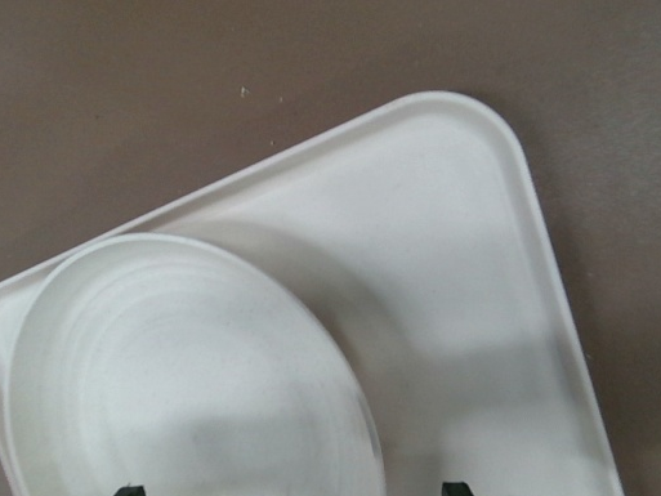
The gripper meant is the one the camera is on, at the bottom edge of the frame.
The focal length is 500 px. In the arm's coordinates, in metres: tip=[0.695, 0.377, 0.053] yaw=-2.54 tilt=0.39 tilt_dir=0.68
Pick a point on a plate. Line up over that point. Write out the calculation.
Plate: at (191, 425)
Going straight down, the gripper lands at: (349, 433)
Error right in the picture ≈ -0.081 m
Error up in the picture ≈ -0.008 m
Picture right, in the arm's axes = (cos(yaw), sin(yaw)) = (cos(-2.54), sin(-2.54)) = (-0.824, -0.566)
Picture up, in the arm's axes = (-sin(yaw), cos(yaw)) = (0.566, -0.824)
Move = error right * picture right + error up * picture up = -0.081 * (-0.824, -0.566) + (-0.008) * (0.566, -0.824) = (0.062, 0.052) m
Goal = tip + move = (0.695, 0.377) + (0.062, 0.052) = (0.757, 0.429) m
Distance to move = sqrt(0.062^2 + 0.052^2) = 0.081 m
Lined up before moving (within 0.02 m)? 0.081 >= 0.02, so no
